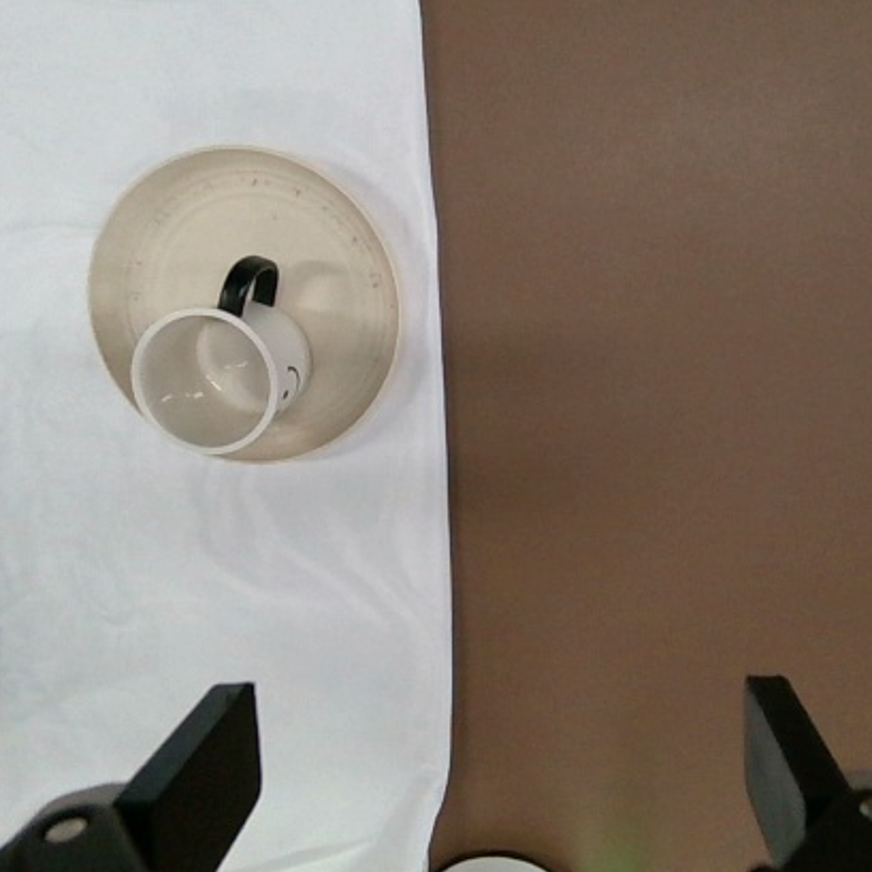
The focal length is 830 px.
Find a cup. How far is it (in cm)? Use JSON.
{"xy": [218, 369], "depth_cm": 61.7}
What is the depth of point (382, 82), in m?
0.577
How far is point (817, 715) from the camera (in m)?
0.662
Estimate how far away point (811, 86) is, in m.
0.571
